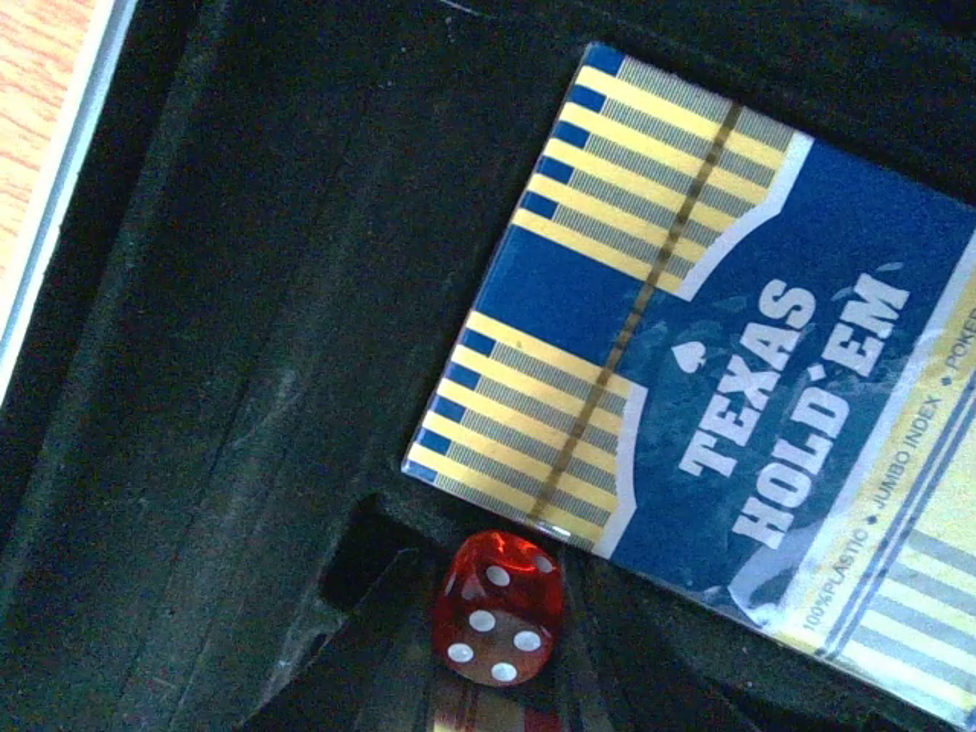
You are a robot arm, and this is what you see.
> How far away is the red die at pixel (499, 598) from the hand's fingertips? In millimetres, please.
15
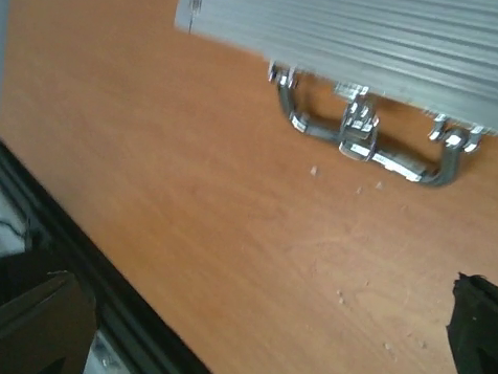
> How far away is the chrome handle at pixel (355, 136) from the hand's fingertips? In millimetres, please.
124
